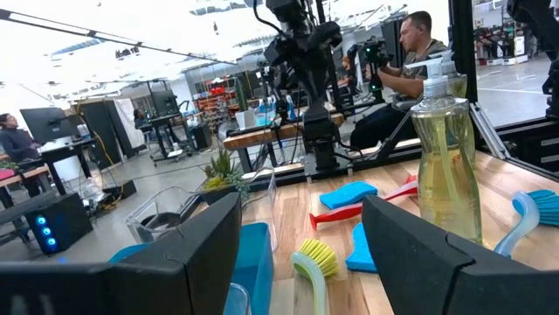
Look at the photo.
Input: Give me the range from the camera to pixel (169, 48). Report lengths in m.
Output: Its depth is about 4.66 metres.
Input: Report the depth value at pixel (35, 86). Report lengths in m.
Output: 4.08 metres from the camera.
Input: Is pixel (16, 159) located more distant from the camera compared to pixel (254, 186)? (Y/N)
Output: Y
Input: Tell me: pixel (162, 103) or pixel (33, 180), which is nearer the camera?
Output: The nearer one is pixel (33, 180).
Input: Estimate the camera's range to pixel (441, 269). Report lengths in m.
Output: About 0.06 metres.
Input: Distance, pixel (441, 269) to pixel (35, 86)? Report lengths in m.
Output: About 5.53 metres, straight-line.
